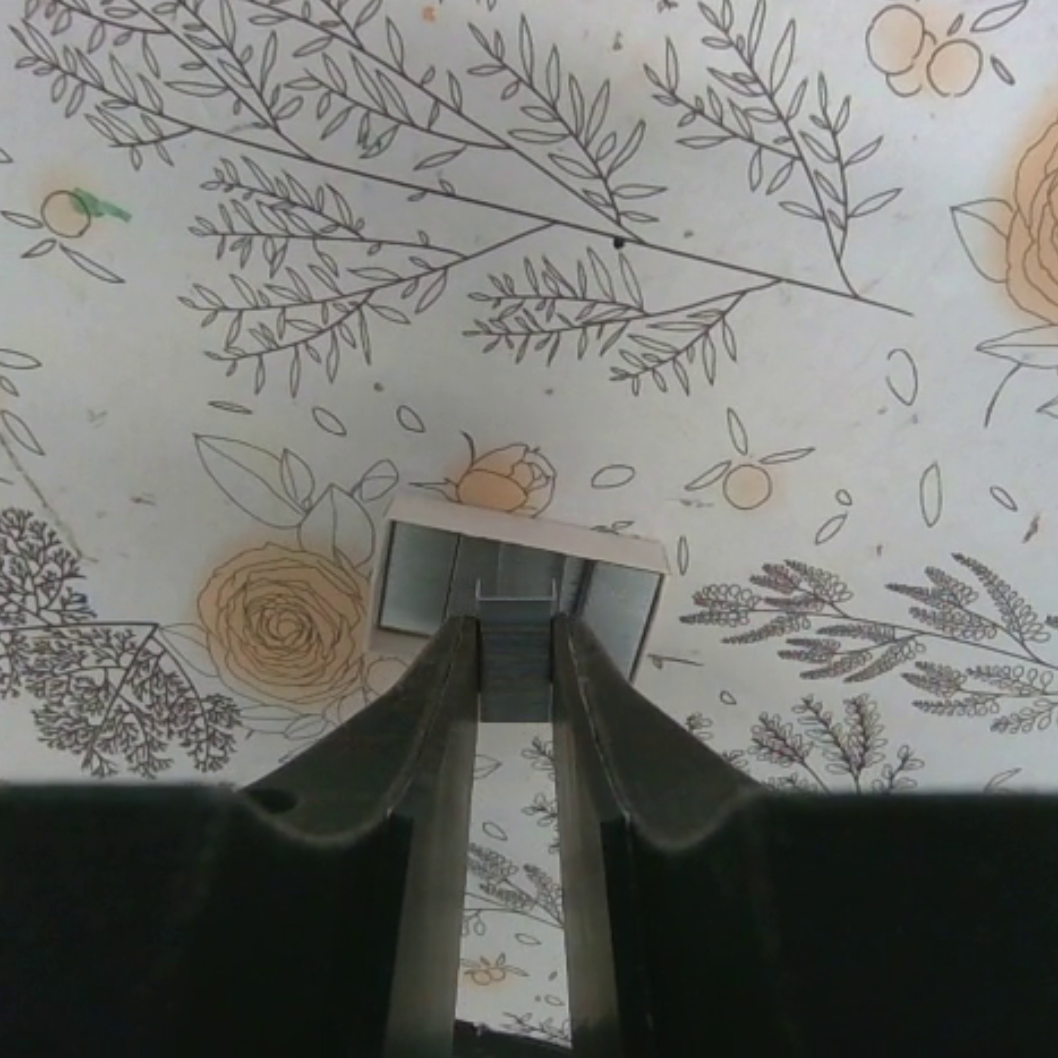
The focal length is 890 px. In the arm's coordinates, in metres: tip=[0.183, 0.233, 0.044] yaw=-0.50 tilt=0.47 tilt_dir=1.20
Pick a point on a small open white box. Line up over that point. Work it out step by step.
Small open white box: pixel (422, 578)
Where the gripper would land: (516, 636)
Gap right in the image: about -0.020 m
Gap up in the image: about 0.001 m
Image right, in the arm's axes = (cos(yaw), sin(yaw)) = (cos(-0.50), sin(-0.50)) = (0.878, -0.479)
Image up, in the arm's axes = (-sin(yaw), cos(yaw)) = (0.479, 0.878)
Move = gap right * image right + gap up * image up = -0.020 * (0.878, -0.479) + 0.001 * (0.479, 0.878) = (-0.017, 0.010) m
Target = tip + move = (0.183, 0.233) + (-0.017, 0.010) = (0.166, 0.243) m
Length of the move = sqrt((-0.017)^2 + 0.010^2) = 0.01972 m
Lined up already (within 0.02 m)? 0.01972 < 0.02, so yes
